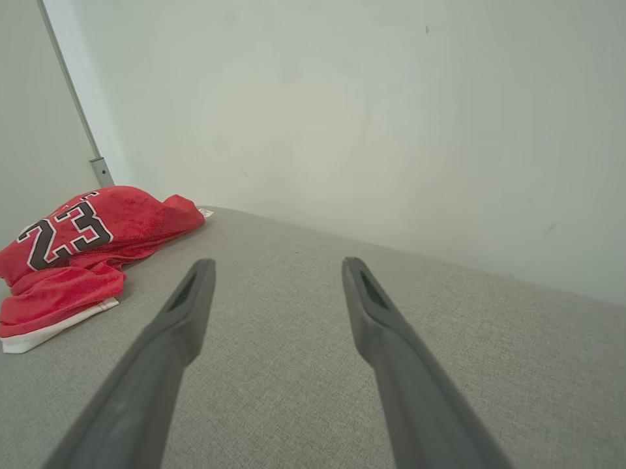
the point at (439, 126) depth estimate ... 0.449 m
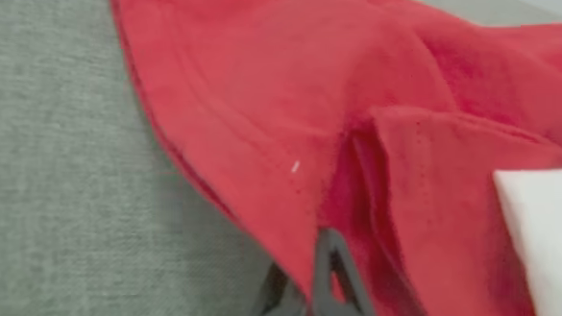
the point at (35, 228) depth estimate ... 0.100 m
